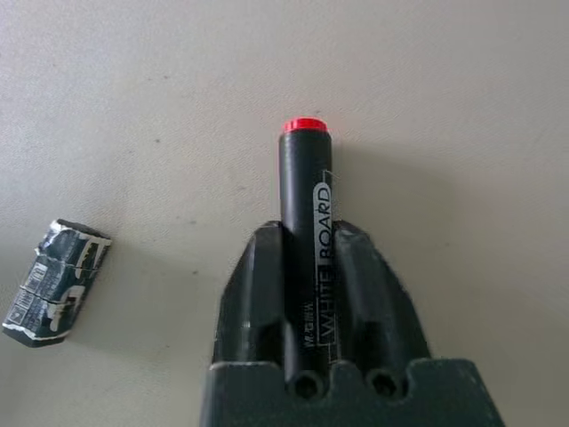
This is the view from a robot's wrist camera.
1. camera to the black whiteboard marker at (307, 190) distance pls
0.111 metres
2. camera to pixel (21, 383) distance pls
0.128 metres
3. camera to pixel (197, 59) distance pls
0.150 metres
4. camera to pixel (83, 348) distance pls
0.128 metres
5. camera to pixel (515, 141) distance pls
0.122 metres
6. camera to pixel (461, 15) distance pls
0.137 metres
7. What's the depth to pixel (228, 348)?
0.072 metres
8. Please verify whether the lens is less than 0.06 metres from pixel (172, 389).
no
